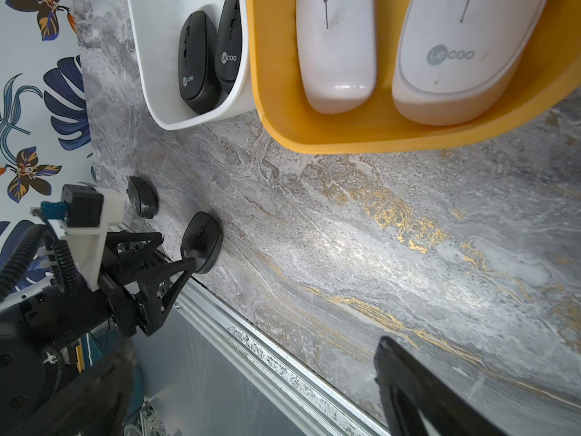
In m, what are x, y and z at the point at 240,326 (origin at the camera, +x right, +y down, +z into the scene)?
(-0.074, 0.146, 0.347)

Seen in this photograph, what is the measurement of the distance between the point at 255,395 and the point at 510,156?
1.277 ft

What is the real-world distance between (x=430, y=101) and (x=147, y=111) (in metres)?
0.39

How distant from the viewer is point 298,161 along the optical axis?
0.790 ft

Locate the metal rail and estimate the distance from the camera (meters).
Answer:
(259, 351), 0.335 meters

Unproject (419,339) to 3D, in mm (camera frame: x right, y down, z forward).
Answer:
(104, 93, 218)

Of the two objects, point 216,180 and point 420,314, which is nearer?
point 420,314

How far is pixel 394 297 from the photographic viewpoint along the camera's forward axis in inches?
8.68

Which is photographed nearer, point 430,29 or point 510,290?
point 430,29

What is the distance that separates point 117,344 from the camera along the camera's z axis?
68.0 centimetres

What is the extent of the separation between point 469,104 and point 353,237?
118mm

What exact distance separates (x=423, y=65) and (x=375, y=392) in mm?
259

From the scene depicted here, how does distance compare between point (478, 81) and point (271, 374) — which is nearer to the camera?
point (478, 81)

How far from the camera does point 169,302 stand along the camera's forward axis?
0.855 feet

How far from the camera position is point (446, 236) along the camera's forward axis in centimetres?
19.1

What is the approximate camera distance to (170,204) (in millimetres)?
381

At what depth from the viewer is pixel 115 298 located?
0.22m

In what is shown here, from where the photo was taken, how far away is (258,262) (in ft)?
0.98
